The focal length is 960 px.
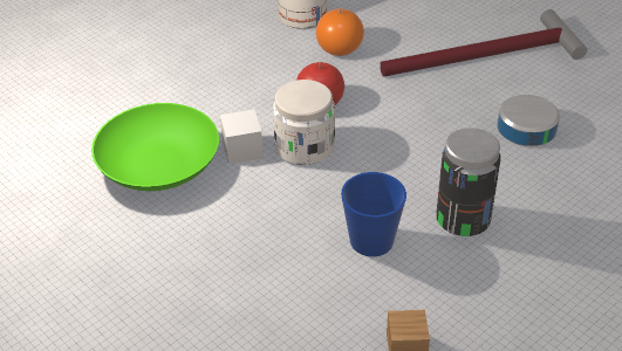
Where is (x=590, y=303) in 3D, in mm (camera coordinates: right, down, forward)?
(340, 156, 1199)

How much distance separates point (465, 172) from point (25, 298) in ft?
1.90

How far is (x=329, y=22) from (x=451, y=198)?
43.1cm

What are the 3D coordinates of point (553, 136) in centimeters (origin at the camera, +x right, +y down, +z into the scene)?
(34.9, -5.7, 141.4)

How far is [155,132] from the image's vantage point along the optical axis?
1.43m

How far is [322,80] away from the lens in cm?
143.3

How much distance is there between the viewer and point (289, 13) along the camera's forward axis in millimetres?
1623

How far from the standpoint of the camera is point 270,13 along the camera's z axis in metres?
1.68

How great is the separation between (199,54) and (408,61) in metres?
0.35

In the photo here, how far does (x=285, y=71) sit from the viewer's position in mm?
1555

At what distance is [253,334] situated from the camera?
1.17 m

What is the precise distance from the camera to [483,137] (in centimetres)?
122.3

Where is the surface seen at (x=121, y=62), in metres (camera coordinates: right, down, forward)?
(-0.316, -0.188, 1.583)

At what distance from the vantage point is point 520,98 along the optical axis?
4.718ft

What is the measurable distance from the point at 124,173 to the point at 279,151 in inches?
8.88

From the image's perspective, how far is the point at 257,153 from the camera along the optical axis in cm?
139.3
